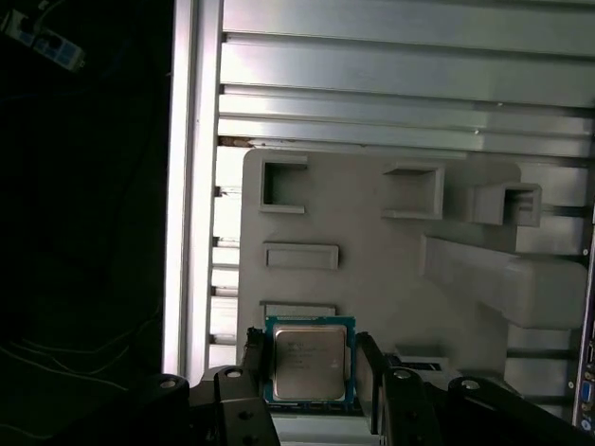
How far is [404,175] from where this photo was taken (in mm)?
290

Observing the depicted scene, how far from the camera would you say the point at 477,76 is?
0.972 feet

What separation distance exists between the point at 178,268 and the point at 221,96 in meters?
0.140

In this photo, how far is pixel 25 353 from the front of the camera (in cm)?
115.0

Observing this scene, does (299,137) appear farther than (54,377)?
No

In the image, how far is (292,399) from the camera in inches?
6.09

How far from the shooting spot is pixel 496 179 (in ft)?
0.967

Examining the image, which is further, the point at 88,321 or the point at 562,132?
the point at 88,321

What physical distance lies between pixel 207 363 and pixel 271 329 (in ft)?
0.578

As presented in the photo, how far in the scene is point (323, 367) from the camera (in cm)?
15.3

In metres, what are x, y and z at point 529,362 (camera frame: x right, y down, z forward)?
(0.192, 0.115, 0.308)

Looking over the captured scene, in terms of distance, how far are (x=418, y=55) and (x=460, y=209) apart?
12.5 centimetres

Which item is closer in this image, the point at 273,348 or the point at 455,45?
the point at 273,348

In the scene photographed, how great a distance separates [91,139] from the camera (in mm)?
1106

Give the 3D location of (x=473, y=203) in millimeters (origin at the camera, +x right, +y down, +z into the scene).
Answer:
(135, -15, 289)

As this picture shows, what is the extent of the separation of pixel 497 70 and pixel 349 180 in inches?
5.79

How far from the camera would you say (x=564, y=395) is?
0.309 metres

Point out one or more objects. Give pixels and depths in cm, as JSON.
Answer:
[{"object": "grey fixture tray", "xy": [371, 279], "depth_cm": 29.4}]
